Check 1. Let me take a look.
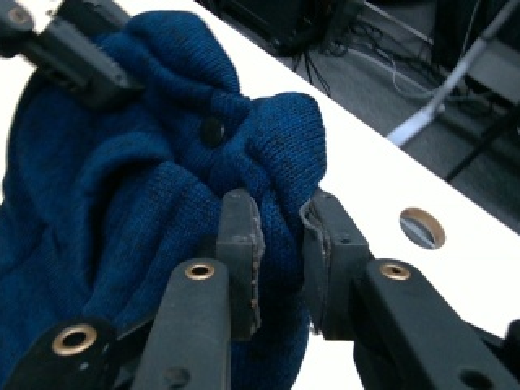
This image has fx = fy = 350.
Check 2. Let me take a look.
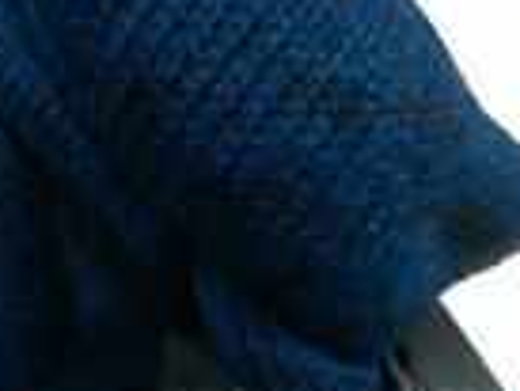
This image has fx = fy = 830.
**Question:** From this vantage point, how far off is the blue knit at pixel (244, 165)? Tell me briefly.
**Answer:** Approximately 76 millimetres.

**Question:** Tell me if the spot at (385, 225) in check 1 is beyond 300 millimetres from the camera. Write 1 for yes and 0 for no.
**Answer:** 1

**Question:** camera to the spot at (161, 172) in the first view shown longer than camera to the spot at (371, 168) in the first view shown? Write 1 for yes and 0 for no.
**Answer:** 0

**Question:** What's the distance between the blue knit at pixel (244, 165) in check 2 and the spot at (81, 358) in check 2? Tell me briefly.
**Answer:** It comes to 55 millimetres.

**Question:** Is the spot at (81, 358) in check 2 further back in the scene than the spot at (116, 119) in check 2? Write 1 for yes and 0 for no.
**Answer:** 1

